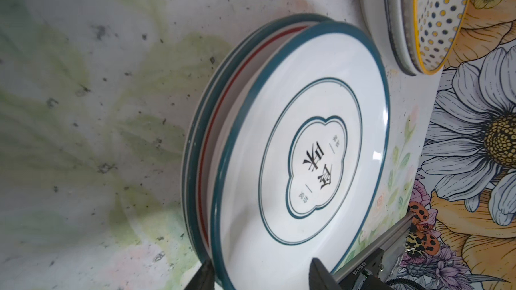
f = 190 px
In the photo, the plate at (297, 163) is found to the right of the gripper.
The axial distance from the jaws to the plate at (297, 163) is 5.9 centimeters.
